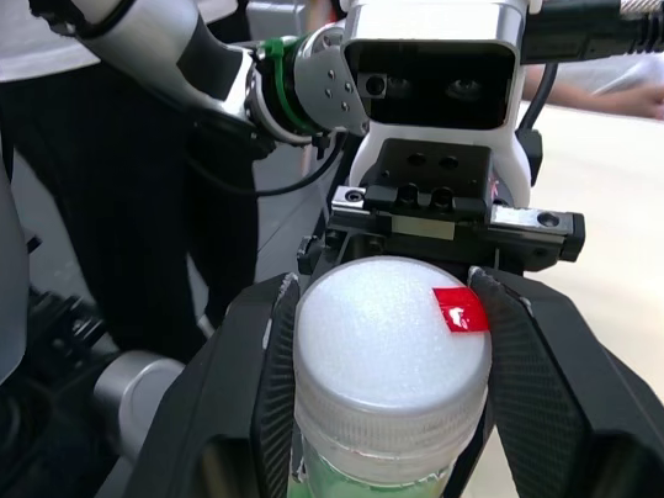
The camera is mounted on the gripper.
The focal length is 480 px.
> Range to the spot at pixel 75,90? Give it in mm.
473 millimeters
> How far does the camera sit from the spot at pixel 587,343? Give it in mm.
69 millimeters
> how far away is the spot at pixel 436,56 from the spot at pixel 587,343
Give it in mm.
70 millimeters
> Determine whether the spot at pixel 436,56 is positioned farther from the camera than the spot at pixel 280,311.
yes
